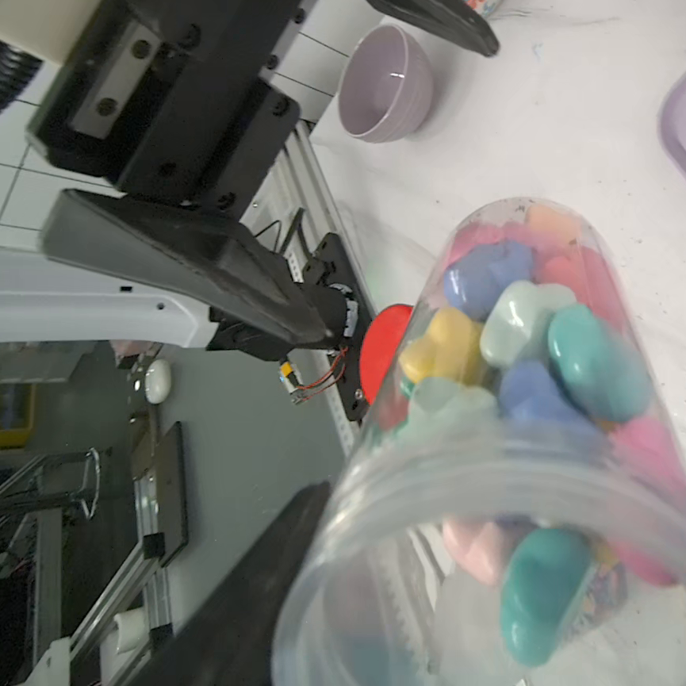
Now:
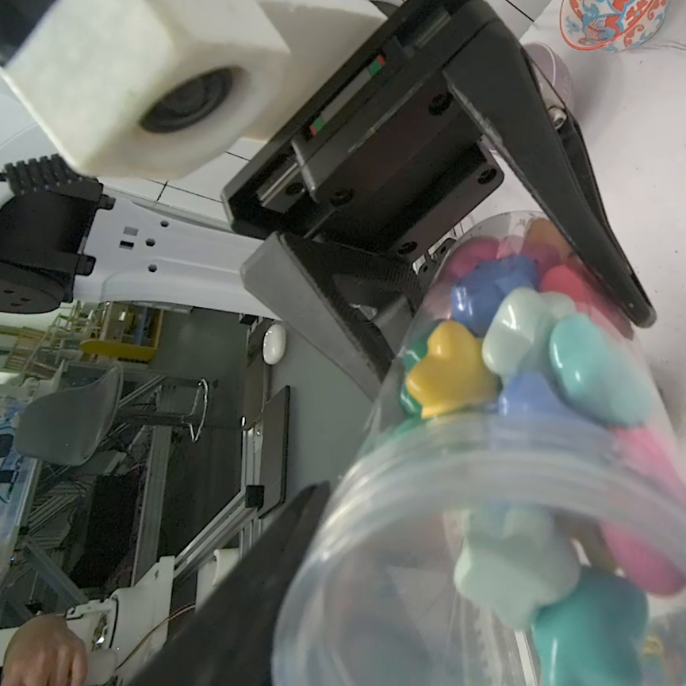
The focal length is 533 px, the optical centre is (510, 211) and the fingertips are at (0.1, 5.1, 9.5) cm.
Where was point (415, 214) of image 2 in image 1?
[223, 159]
